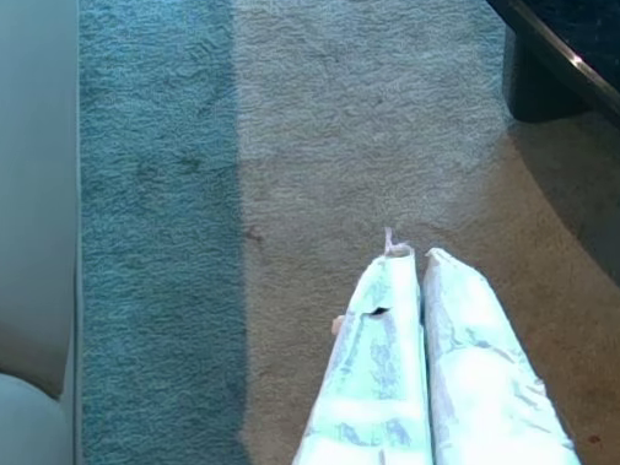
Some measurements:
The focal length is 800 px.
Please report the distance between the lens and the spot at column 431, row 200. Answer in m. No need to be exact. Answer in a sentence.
The spot at column 431, row 200 has a depth from the camera of 0.82 meters.
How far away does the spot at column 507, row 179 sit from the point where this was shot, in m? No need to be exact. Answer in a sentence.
The z-distance from the camera to the spot at column 507, row 179 is 0.82 meters.
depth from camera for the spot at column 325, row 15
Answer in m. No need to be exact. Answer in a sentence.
In camera coordinates, the spot at column 325, row 15 has a depth of 0.91 meters.
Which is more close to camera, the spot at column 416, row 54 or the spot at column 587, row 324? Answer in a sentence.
Of the spot at column 416, row 54 and the spot at column 587, row 324, the shallower in depth is the spot at column 587, row 324.
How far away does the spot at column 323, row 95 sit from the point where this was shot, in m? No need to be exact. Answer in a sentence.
The camera is separated from the spot at column 323, row 95 by 0.87 meters.
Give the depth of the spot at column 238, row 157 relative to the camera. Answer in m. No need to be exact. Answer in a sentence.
The depth of the spot at column 238, row 157 is 0.85 meters.
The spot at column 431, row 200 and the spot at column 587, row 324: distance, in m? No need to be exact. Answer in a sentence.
Measured in 3D, the distance from the spot at column 431, row 200 to the spot at column 587, row 324 is 0.20 meters.
